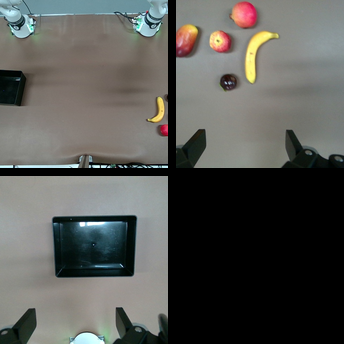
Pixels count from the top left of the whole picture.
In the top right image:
Prompt: What translation, sideways and vertical only, points the jaws at the plum @ (228,82)?
Response: 3.1 inches to the left and 1.8 inches up.

Prompt: Horizontal and vertical move so the jaws point at the banana @ (254,54)?
Response: Roughly 0.5 inches to the right and 5.6 inches up.

Prompt: Give the straight-line distance between the apple @ (220,41) and the tool tip.
Response: I estimate 13.6 inches.

Prompt: What's the camera's distance to the plum @ (228,82)?
Response: Somewhere near 18.3 inches.

Prompt: Tell me the distance from the viewpoint to the banana @ (254,54).
Response: The banana @ (254,54) sits about 18.1 inches away.

